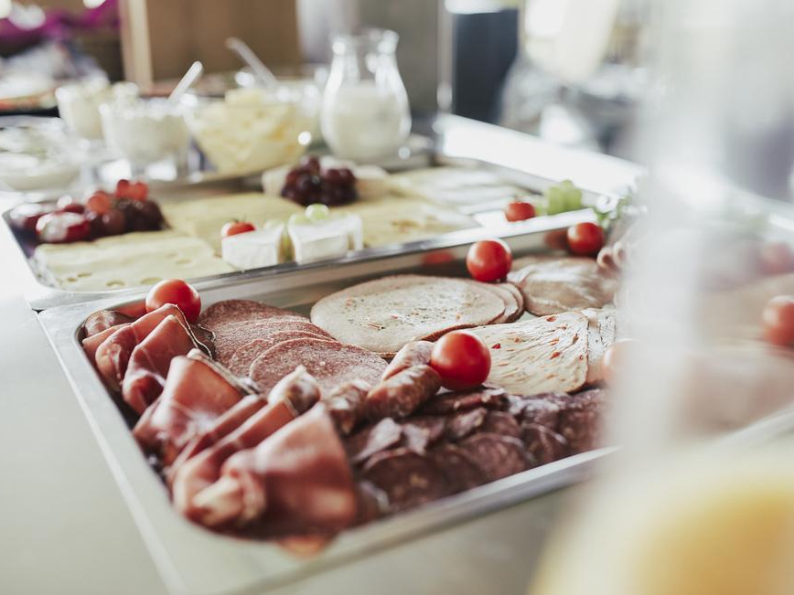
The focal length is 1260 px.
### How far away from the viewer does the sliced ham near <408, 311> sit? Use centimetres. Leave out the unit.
73.3

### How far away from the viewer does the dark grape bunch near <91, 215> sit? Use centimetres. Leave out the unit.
86.3

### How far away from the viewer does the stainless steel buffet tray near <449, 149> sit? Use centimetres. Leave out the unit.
108.0

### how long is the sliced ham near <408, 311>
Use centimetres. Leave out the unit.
11.6

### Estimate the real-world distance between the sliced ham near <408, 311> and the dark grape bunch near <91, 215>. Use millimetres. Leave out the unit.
262

